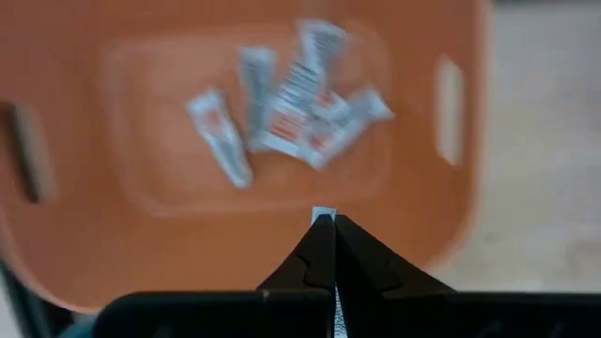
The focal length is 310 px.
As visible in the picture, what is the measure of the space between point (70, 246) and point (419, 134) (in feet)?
0.616

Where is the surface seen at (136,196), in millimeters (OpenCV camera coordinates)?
(-107, 16, 194)

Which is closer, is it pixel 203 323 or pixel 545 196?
pixel 203 323

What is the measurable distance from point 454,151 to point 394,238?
5.3 centimetres

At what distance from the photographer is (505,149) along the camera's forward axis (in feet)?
0.695

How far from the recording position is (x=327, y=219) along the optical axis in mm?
102

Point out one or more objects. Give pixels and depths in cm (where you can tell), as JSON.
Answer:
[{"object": "thin white packet", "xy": [319, 210]}, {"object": "smooth orange bin", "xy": [112, 245], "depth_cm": 16.1}]

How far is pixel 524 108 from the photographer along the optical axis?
0.206 metres

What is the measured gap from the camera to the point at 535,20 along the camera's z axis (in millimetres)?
193

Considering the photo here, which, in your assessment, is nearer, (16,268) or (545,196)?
(16,268)

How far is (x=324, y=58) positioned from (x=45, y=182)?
0.159 meters

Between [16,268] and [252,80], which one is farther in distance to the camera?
[252,80]

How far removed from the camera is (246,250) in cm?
18.0

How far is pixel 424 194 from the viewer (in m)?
0.164

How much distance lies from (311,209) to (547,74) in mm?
183

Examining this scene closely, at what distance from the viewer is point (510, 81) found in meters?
0.201

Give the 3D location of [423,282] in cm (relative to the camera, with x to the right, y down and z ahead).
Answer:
(2.4, 2.2, 6.0)

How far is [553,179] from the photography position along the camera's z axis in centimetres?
22.0
